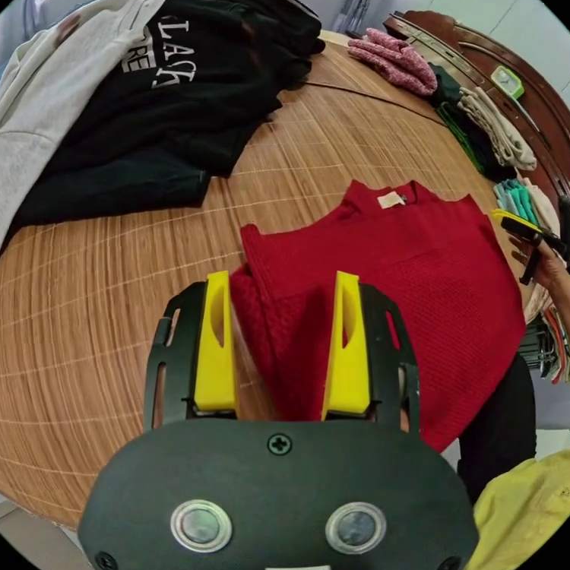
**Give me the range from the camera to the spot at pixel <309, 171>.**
0.364 metres

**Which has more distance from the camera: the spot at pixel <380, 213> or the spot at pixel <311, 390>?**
the spot at pixel <380, 213>

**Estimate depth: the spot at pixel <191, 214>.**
0.285 metres

